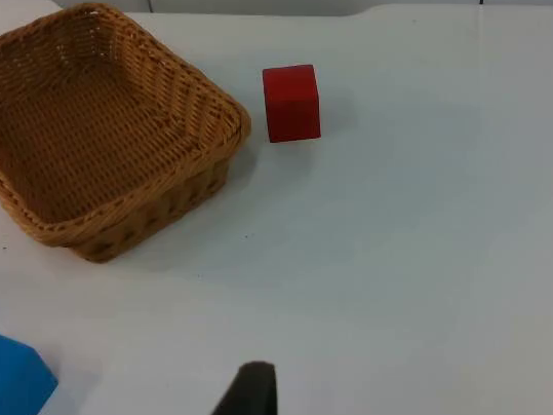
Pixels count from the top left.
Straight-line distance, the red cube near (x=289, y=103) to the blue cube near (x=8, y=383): 31 centimetres.
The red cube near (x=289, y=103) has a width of 5 centimetres.
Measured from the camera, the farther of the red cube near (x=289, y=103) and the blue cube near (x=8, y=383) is the red cube.
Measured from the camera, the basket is 55 centimetres away.
